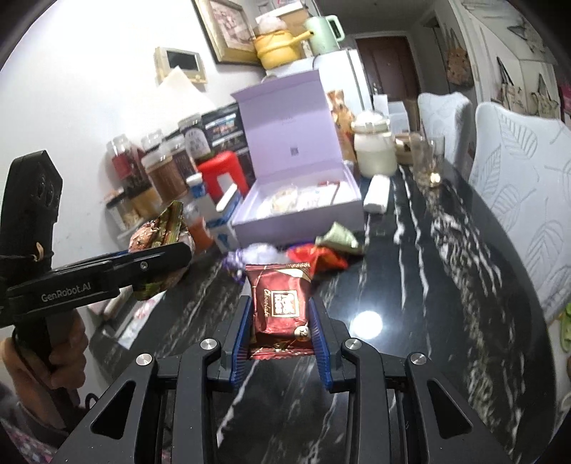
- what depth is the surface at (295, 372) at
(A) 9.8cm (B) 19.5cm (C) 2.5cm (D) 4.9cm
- (B)
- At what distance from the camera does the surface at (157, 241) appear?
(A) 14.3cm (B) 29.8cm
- (A)
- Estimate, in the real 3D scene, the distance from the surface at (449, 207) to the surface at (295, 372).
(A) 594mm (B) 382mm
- (B)
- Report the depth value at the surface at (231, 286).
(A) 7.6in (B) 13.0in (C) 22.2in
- (B)
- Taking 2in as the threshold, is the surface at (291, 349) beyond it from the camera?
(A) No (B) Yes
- (B)
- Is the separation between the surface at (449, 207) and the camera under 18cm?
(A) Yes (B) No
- (B)
